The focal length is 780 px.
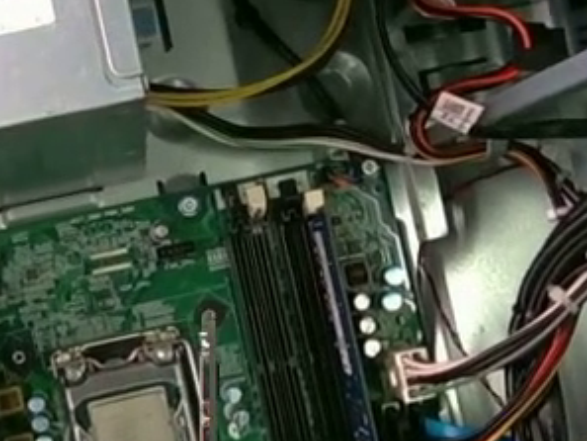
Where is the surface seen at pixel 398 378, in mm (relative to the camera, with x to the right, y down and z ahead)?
(37, 58, 291)

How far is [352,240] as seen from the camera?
31.4cm

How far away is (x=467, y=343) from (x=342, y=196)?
0.270ft

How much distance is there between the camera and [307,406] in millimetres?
305

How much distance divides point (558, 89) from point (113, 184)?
6.64 inches

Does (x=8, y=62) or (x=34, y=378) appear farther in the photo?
(x=34, y=378)

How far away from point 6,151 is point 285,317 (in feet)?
0.485

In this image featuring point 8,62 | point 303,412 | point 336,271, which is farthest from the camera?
point 303,412

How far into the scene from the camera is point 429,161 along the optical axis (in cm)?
30.8

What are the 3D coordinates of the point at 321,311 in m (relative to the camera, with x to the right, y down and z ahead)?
(0.010, 0.035, 0.304)

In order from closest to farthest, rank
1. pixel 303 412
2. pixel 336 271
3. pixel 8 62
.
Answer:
pixel 8 62
pixel 336 271
pixel 303 412

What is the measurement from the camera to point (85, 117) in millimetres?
167

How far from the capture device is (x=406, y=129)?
0.326 metres

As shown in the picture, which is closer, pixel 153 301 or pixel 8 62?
pixel 8 62

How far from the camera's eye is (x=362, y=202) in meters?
0.318

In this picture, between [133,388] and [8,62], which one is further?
[133,388]

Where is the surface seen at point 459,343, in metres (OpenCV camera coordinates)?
(0.062, 0.047, 0.311)

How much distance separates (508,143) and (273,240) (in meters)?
0.092

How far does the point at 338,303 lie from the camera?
0.286 meters

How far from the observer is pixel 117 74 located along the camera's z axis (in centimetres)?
16.2

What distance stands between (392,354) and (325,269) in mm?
39

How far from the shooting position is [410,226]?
328 millimetres

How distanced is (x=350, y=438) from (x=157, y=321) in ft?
0.284
